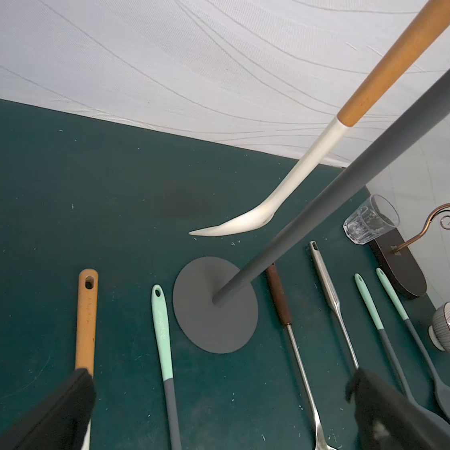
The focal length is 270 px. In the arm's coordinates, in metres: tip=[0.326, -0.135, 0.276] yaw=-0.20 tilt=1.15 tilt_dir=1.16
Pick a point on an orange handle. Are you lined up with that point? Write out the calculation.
Orange handle: at (87, 279)
Where the gripper would land if lowered straight down: (120, 424)
Error right in the picture ≈ -0.071 m
Error up in the picture ≈ 0.139 m
Picture right, in the arm's axes = (cos(yaw), sin(yaw)) = (cos(-0.20), sin(-0.20)) = (0.980, -0.199)
Picture up, in the arm's axes = (-sin(yaw), cos(yaw)) = (0.199, 0.980)
Move = error right × picture right + error up × picture up = -0.071 × (0.980, -0.199) + 0.139 × (0.199, 0.980) = (-0.042, 0.150) m
Goal = tip + move = (0.326, -0.135) + (-0.042, 0.150) = (0.284, 0.015) m
Distance to move = √((-0.042)² + 0.150²) = 0.156 m
Lined up (within 0.02 m)? 0.156 ≥ 0.02, so no
